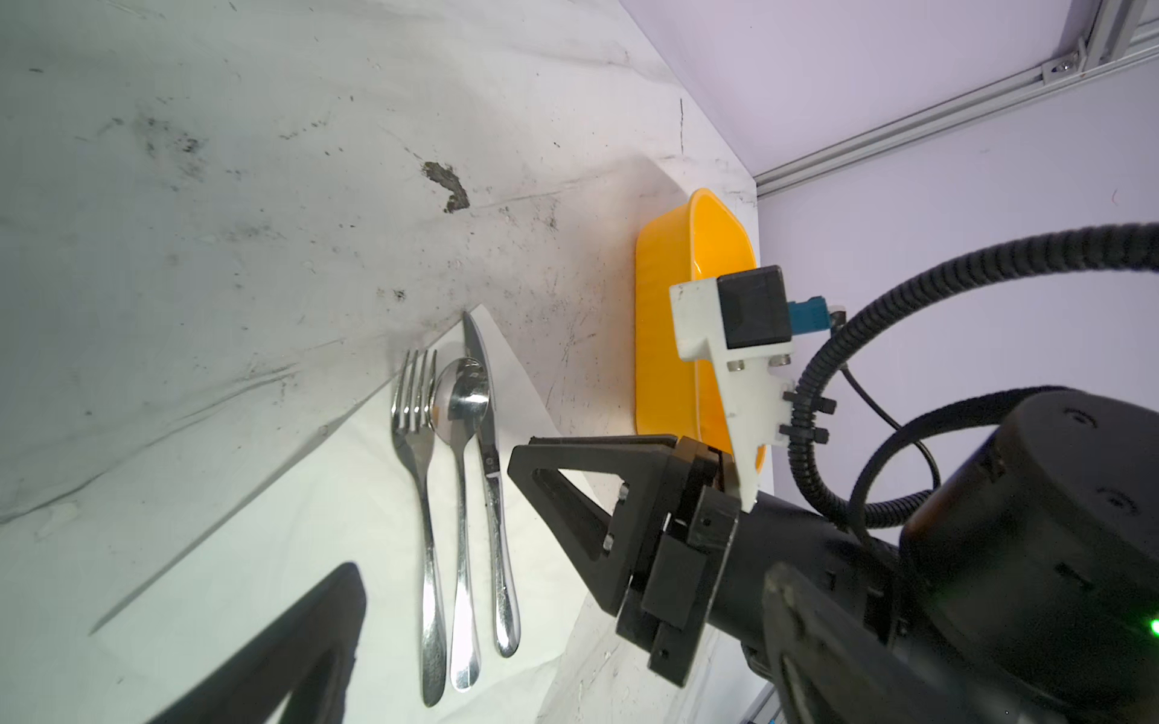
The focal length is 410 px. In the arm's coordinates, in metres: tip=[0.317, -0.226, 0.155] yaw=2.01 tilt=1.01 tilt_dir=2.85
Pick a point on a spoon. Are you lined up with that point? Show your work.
Spoon: pixel (460, 398)
Spot straight below the gripper: (343, 526)
Gap right in the image ~ 0.055 m
Gap up in the image ~ 0.057 m
Image right, in the arm's axes = (cos(yaw), sin(yaw)) = (cos(2.01), sin(2.01)) = (-0.425, 0.905)
Image up, in the arm's axes = (-sin(yaw), cos(yaw)) = (-0.905, -0.425)
Move = gap right * image right + gap up * image up = 0.055 * (-0.425, 0.905) + 0.057 * (-0.905, -0.425) = (-0.075, 0.026) m
Goal = tip + move = (0.317, -0.226) + (-0.075, 0.026) = (0.242, -0.200) m
Distance to move = sqrt((-0.075)**2 + 0.026**2) = 0.079 m
Lined up (within 0.02 m)? 0.079 >= 0.02, so no
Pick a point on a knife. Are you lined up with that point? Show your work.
Knife: pixel (489, 454)
Spot straight below the gripper: (343, 526)
Gap right in the image ~ 0.078 m
Gap up in the image ~ 0.029 m
Image right, in the arm's axes = (cos(yaw), sin(yaw)) = (cos(2.01), sin(2.01)) = (-0.425, 0.905)
Image up, in the arm's axes = (-sin(yaw), cos(yaw)) = (-0.905, -0.425)
Move = gap right * image right + gap up * image up = 0.078 * (-0.425, 0.905) + 0.029 * (-0.905, -0.425) = (-0.059, 0.058) m
Goal = tip + move = (0.317, -0.226) + (-0.059, 0.058) = (0.258, -0.168) m
Distance to move = sqrt((-0.059)**2 + 0.058**2) = 0.083 m
Lined up (within 0.02 m)? 0.083 >= 0.02, so no
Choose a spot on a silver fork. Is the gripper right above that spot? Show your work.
Silver fork: pixel (412, 431)
Spot straight below the gripper: (343, 526)
Gap right in the image ~ 0.029 m
Gap up in the image ~ 0.040 m
Image right, in the arm's axes = (cos(yaw), sin(yaw)) = (cos(2.01), sin(2.01)) = (-0.425, 0.905)
Image up, in the arm's axes = (-sin(yaw), cos(yaw)) = (-0.905, -0.425)
Move = gap right * image right + gap up * image up = 0.029 * (-0.425, 0.905) + 0.040 * (-0.905, -0.425) = (-0.049, 0.009) m
Goal = tip + move = (0.317, -0.226) + (-0.049, 0.009) = (0.268, -0.217) m
Distance to move = sqrt((-0.049)**2 + 0.009**2) = 0.050 m
Lined up (within 0.02 m)? 0.050 >= 0.02, so no
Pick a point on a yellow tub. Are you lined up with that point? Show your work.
Yellow tub: pixel (678, 388)
Spot straight below the gripper: (343, 526)
Gap right in the image ~ 0.225 m
Gap up in the image ~ 0.077 m
Image right, in the arm's axes = (cos(yaw), sin(yaw)) = (cos(2.01), sin(2.01)) = (-0.425, 0.905)
Image up, in the arm's axes = (-sin(yaw), cos(yaw)) = (-0.905, -0.425)
Move = gap right * image right + gap up * image up = 0.225 * (-0.425, 0.905) + 0.077 * (-0.905, -0.425) = (-0.165, 0.171) m
Goal = tip + move = (0.317, -0.226) + (-0.165, 0.171) = (0.152, -0.055) m
Distance to move = sqrt((-0.165)**2 + 0.171**2) = 0.238 m
Lined up (within 0.02 m)? 0.238 >= 0.02, so no
